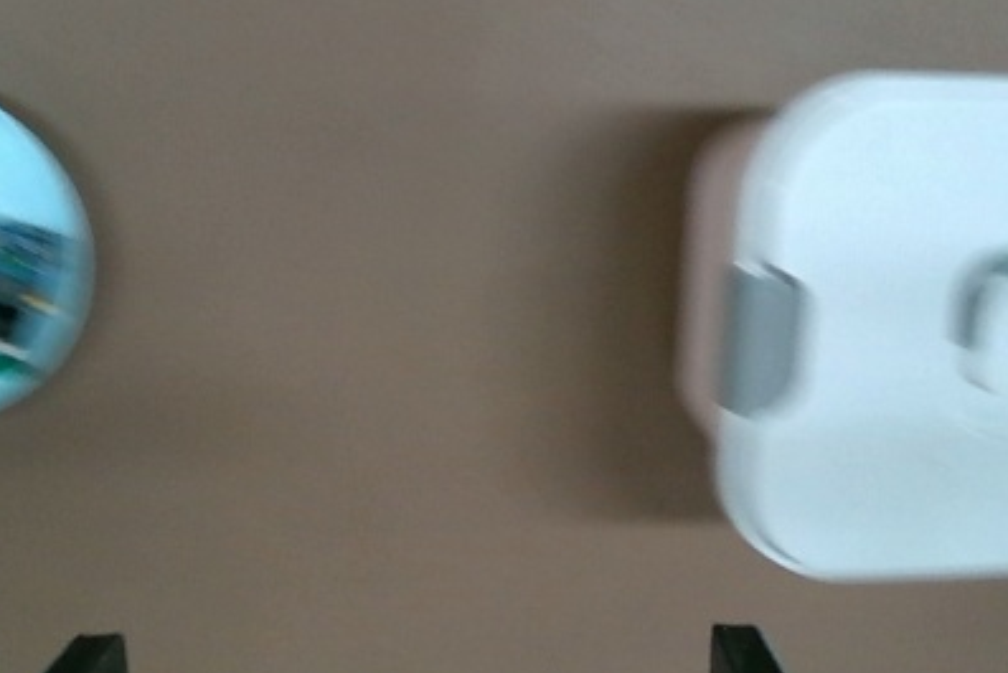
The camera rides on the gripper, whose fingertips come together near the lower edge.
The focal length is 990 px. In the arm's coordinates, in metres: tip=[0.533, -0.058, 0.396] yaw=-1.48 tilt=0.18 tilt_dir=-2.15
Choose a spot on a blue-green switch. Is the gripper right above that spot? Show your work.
Blue-green switch: at (13, 303)
Spot straight below the gripper: (366, 245)
Error right in the image ≈ -0.182 m
Error up in the image ≈ -0.017 m
Image right, in the arm's axes = (cos(yaw), sin(yaw)) = (cos(-1.48), sin(-1.48)) = (0.091, -0.996)
Image up, in the arm's axes = (-sin(yaw), cos(yaw)) = (0.996, 0.091)
Move = error right × image right + error up × image up = -0.182 × (0.091, -0.996) + (-0.017) × (0.996, 0.091) = (-0.033, 0.180) m
New position = tip + move = (0.533, -0.058) + (-0.033, 0.180) = (0.500, 0.122) m
Length of the move = √((-0.033)² + 0.180²) = 0.183 m
Lined up (within 0.02 m)? 0.183 ≥ 0.02, so no
